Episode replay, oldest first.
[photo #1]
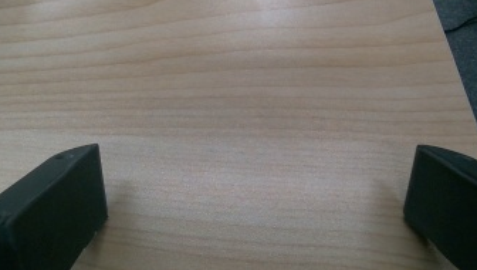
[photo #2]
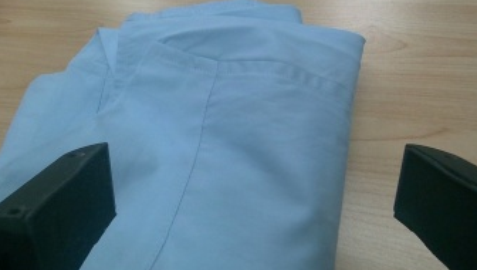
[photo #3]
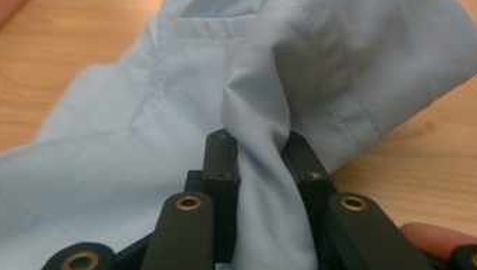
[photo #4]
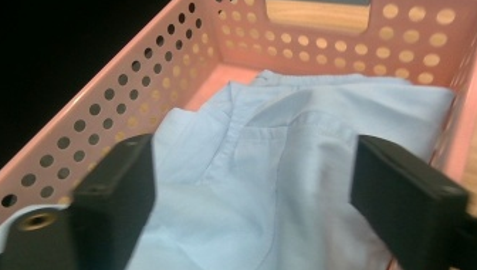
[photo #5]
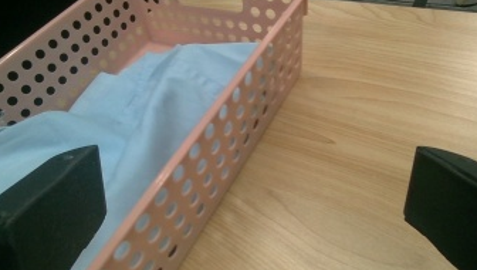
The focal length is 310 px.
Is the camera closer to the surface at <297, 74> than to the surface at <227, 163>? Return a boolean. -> False
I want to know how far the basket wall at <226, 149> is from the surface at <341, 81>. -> The 3D distance between the basket wall at <226, 149> and the surface at <341, 81> comes to 0.132 m.
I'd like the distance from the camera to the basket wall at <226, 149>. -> The distance between the lens and the basket wall at <226, 149> is 0.199 m.
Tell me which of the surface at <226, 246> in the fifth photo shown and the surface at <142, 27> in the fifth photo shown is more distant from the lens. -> Looking at the surface at <226, 246> in the fifth photo shown and the surface at <142, 27> in the fifth photo shown, the one further back is the surface at <142, 27> in the fifth photo shown.
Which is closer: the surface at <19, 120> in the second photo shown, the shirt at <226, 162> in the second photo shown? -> Of the surface at <19, 120> in the second photo shown and the shirt at <226, 162> in the second photo shown, the camera is closer to the shirt at <226, 162> in the second photo shown.
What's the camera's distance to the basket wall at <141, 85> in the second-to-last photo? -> Looking through the camera, the basket wall at <141, 85> in the second-to-last photo is about 0.236 m away.
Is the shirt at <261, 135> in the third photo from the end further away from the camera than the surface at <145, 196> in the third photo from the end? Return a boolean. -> False
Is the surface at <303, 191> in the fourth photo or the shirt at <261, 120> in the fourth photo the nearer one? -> Between the surface at <303, 191> in the fourth photo and the shirt at <261, 120> in the fourth photo, the one more in the foreground is the surface at <303, 191> in the fourth photo.
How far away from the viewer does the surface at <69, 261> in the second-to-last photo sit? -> The picture puts the surface at <69, 261> in the second-to-last photo at a depth of 0.052 m.
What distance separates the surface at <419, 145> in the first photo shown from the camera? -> The surface at <419, 145> in the first photo shown lies at roughly 0.081 m from the camera.
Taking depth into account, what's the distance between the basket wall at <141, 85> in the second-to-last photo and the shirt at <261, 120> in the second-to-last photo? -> A straight line from the basket wall at <141, 85> in the second-to-last photo to the shirt at <261, 120> in the second-to-last photo would be 0.100 m long.
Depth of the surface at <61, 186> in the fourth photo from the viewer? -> The distance from the camera to the surface at <61, 186> in the fourth photo is 0.202 m.
